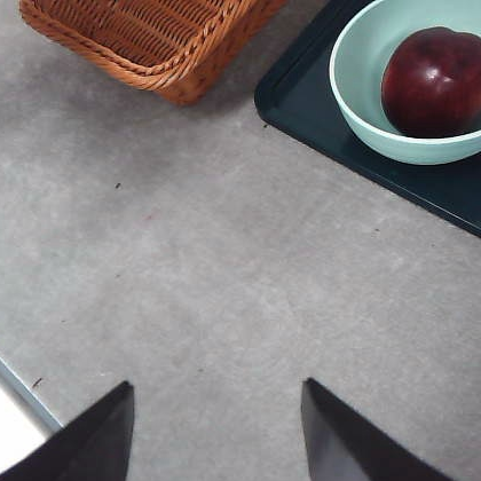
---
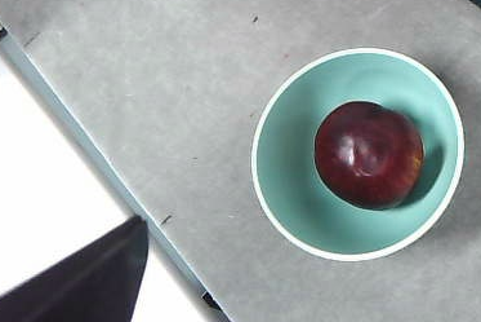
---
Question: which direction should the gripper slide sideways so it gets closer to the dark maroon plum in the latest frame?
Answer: Right

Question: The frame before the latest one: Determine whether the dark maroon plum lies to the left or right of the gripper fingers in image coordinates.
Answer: Right

